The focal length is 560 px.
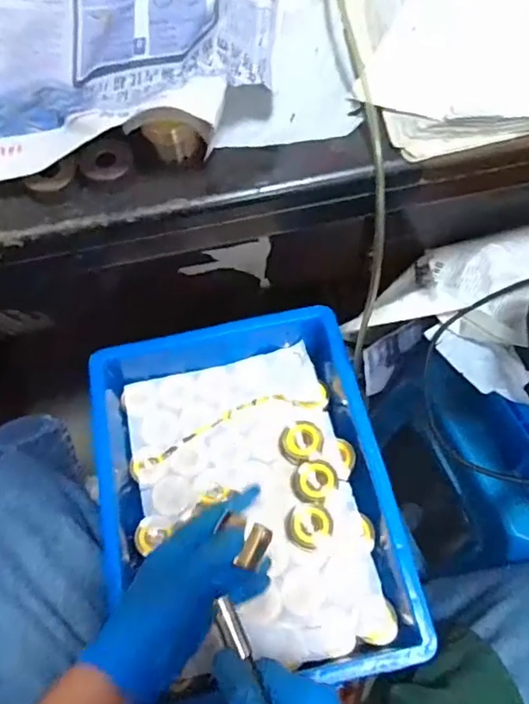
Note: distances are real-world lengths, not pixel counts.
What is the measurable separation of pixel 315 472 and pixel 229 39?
376mm

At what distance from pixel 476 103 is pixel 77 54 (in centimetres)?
31.4

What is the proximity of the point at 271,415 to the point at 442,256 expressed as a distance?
26.1 cm

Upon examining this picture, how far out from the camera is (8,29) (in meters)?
0.45

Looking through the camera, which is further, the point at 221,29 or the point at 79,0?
the point at 79,0

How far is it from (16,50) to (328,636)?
0.56 meters

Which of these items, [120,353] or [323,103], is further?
[120,353]

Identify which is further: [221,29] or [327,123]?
[327,123]

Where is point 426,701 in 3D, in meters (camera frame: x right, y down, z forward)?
(0.134, 0.290, 0.461)

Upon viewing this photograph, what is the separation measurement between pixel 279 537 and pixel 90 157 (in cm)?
37.9

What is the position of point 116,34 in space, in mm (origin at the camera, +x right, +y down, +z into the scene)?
(-119, -255, 447)

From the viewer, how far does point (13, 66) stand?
435mm

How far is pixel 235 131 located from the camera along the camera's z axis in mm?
435

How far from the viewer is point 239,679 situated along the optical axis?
0.35m

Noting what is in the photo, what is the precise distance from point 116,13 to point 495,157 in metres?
0.33

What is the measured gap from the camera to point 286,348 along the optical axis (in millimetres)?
621

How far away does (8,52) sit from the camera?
443 mm

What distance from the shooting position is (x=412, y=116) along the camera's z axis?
0.43 metres

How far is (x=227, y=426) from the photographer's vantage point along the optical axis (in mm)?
599

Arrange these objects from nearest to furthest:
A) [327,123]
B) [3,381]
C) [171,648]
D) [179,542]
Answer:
[171,648] < [179,542] < [327,123] < [3,381]

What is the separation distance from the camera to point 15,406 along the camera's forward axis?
0.76m

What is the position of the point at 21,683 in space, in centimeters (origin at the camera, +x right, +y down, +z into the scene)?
(-17.2, 23.5, 39.4)

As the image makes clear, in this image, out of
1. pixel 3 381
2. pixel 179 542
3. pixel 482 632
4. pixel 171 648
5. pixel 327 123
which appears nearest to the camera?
pixel 171 648
